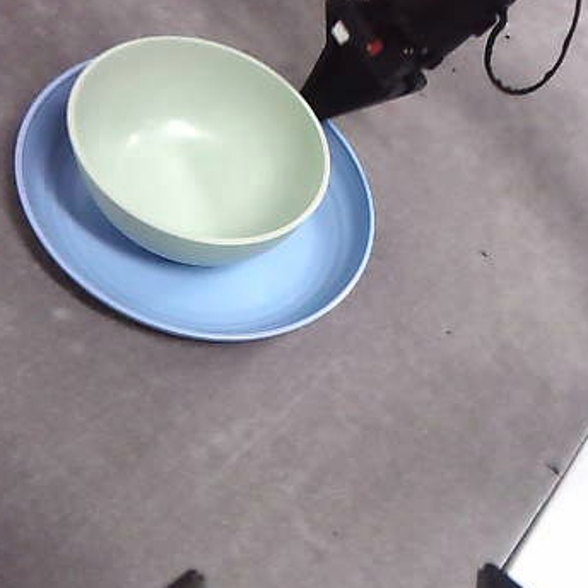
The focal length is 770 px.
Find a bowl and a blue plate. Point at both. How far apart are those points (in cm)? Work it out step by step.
Bowl: at (200, 151), depth ~ 47.6 cm
Blue plate: at (272, 293), depth ~ 45.2 cm
Offset across the image ~ 10.1 cm
Depth offset = 47.6 - 45.2 = 2.4 cm
Distance = sqrt(offset across the image**2 + depth offset**2) = sqrt(10.1**2 + 2.4**2) = 10.4 cm
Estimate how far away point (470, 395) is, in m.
0.474
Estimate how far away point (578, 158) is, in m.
0.635
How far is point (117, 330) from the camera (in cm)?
40.7
